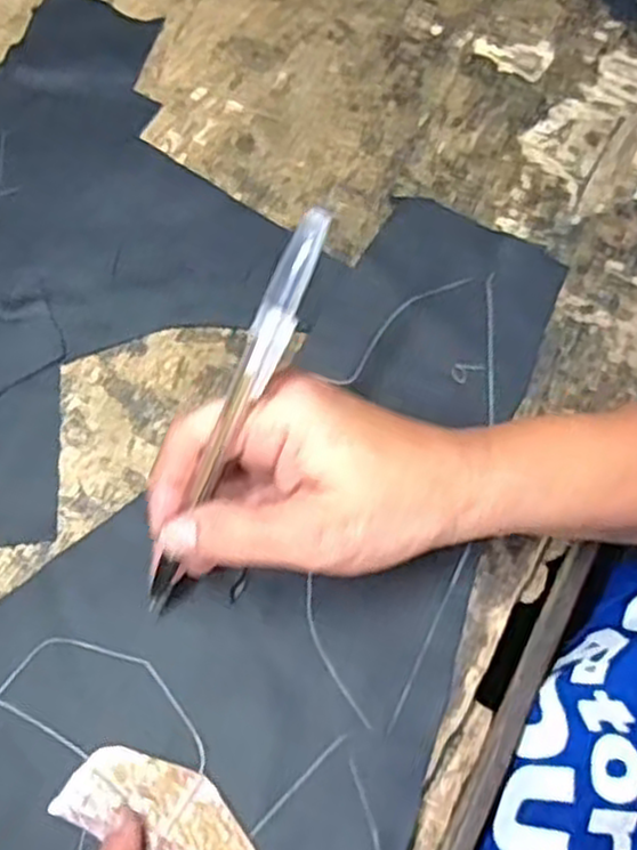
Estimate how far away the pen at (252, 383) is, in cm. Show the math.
Opposite edges: (321, 207), (160, 609)
Actual size across the line of sight ≈ 14.2 cm
Size in the image = sqrt((321 - 160)^2 + (609 - 207)^2) = 433 px
Focal length ≈ 830 px
Distance from the camera = focal length * actual size / size in the image = 830 * 14.2 / 433 = 27.2 cm
